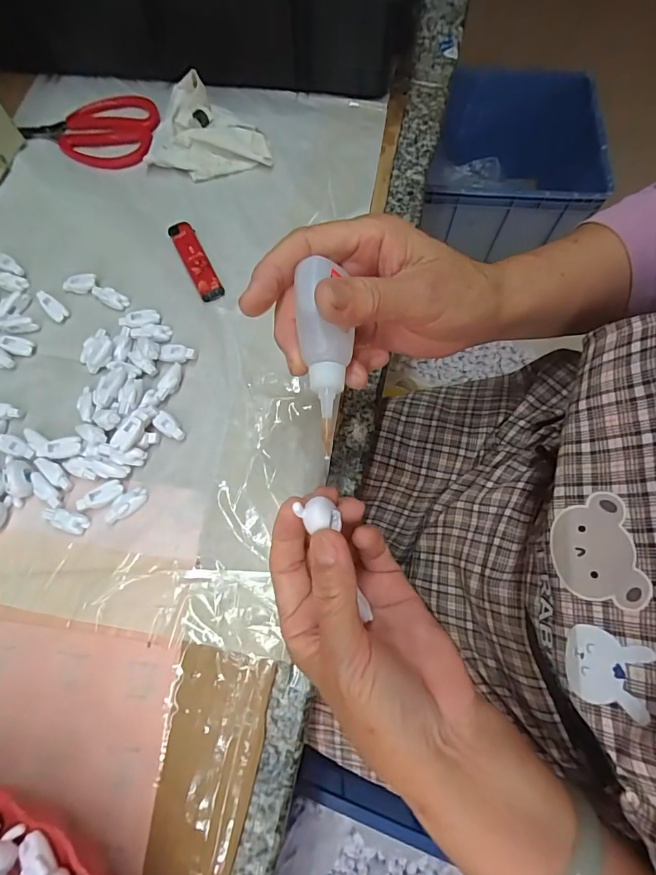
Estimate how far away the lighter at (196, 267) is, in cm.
34.2
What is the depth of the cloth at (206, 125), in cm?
37.1
